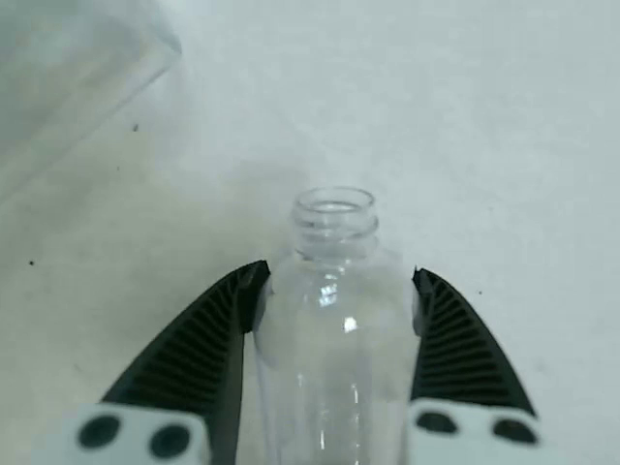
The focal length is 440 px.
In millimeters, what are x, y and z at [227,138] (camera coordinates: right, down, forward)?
(-27, -28, 127)

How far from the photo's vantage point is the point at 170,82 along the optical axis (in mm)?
125

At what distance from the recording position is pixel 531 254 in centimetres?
13.9

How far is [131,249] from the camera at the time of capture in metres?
0.14

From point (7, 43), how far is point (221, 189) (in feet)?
0.23

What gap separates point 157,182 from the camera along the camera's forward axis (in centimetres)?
13.0

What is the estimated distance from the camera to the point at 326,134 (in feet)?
0.42

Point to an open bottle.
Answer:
(334,339)

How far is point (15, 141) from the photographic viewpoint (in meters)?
0.13

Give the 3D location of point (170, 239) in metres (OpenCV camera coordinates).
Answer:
(-0.045, 0.002, 0.134)

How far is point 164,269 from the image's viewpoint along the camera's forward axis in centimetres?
13.7

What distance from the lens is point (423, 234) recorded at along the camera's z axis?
0.458 feet

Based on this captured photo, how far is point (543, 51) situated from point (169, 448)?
0.14m

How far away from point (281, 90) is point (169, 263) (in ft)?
0.21

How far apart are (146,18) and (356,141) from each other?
68 mm
